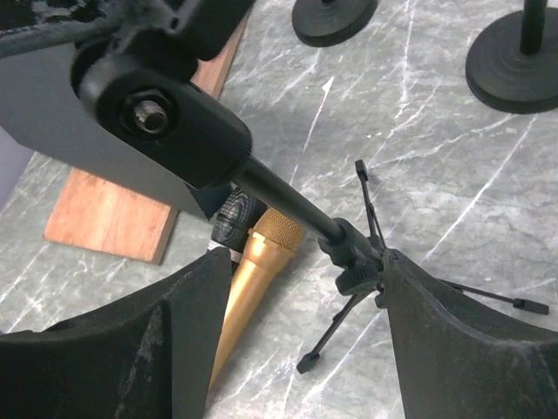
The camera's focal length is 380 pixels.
Question: Which is farther out, point <454, 123> or point <387, 78>?
Answer: point <387, 78>

Question: Quick one: depth of point <403, 58>?
Answer: 39.7 cm

Question: Which is farther from the spot the photo was taken from, point <329, 364> or point <376, 137>?
Answer: point <376, 137>

Question: What depth does the camera see point <490, 252> at?
Answer: 29.1 cm

Question: For this image, determine the depth of point <392, 300>.
Answer: 12.5 cm

Question: Straight-line distance, point <490, 252> to point <387, 78>?
Answer: 21.4 cm

